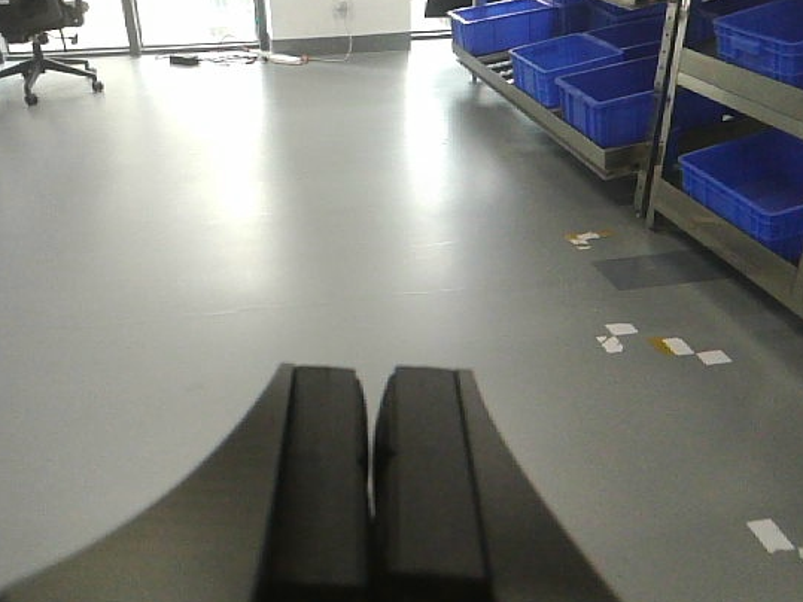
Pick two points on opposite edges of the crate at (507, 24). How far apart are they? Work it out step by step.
True size: about 49.5 cm
Edges: (454, 35), (559, 15)
Size in the image = sqrt((559 - 454)^2 + (35 - 15)^2) = 107 px
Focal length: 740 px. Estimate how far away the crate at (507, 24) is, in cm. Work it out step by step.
Depth = focal length * true size / size in the image = 740 * 49.5 / 107 = 342.3 cm
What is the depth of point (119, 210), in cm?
254.3
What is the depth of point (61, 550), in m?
1.279
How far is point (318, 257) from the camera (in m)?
2.214
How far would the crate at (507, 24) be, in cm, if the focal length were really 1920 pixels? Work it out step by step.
Depth = focal length * true size / size in the image = 1920 * 49.5 / 107 = 888.2 cm
